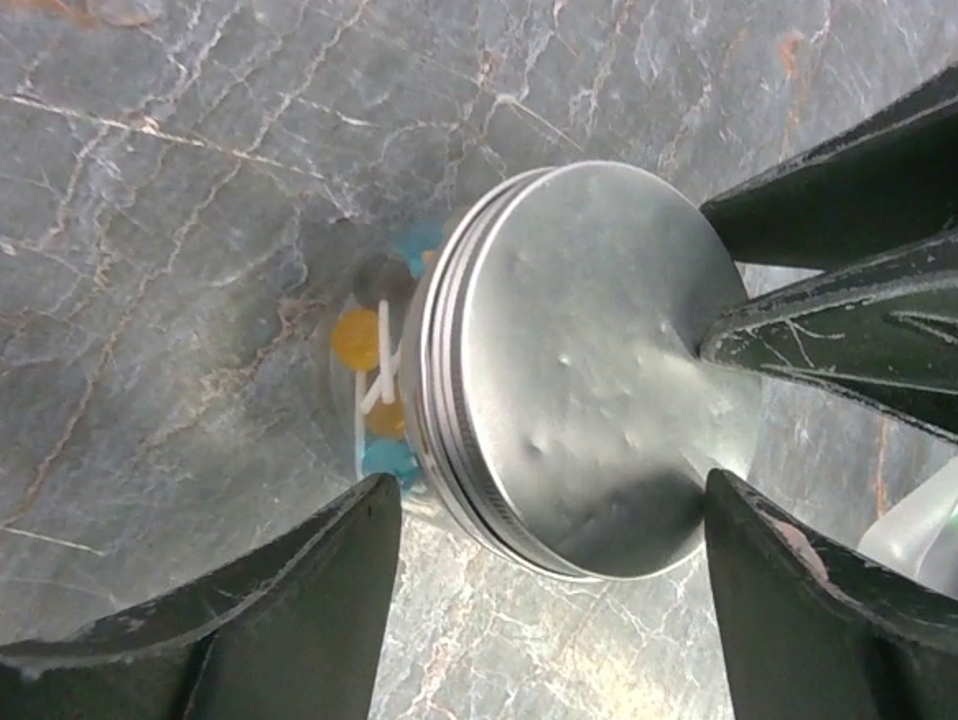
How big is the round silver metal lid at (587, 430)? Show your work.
Real size ~ 7.5 cm
Edges: (547, 172), (611, 577)
Size in the image = sqrt((611 - 547)**2 + (577 - 172)**2) = 410 px
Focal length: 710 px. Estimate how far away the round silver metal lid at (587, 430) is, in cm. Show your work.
Distance = focal length * real size / size in the image = 710 * 7.5 / 410 = 13.0 cm
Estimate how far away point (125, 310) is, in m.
0.145
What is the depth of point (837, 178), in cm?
15.2
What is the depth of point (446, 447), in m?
0.118
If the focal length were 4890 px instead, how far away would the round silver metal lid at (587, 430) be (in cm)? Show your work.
Distance = focal length * real size / size in the image = 4890 * 7.5 / 410 = 89.5 cm
